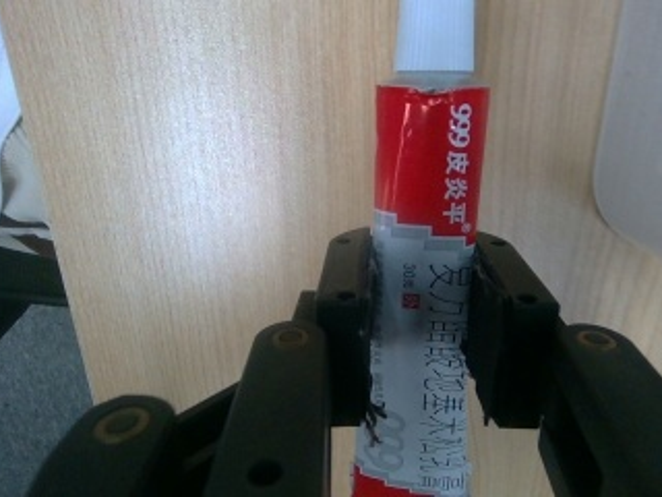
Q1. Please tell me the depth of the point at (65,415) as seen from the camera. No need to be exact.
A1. approx. 37 in

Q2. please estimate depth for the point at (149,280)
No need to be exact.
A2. approx. 6 in

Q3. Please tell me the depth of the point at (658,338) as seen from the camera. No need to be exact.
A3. approx. 6 in

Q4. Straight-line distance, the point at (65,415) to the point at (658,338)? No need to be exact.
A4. approx. 42 in

